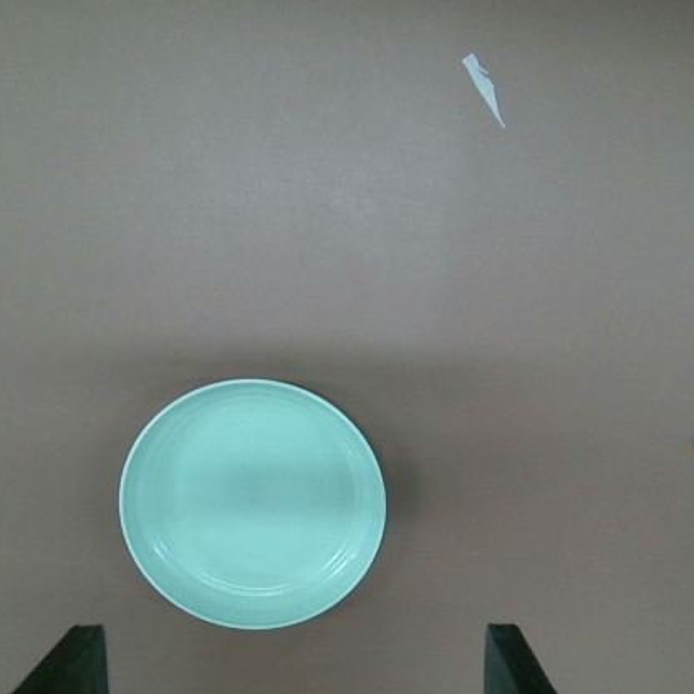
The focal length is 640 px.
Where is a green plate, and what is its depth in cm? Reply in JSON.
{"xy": [254, 487], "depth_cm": 49.7}
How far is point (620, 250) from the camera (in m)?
0.471
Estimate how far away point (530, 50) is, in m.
0.441
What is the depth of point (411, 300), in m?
0.476
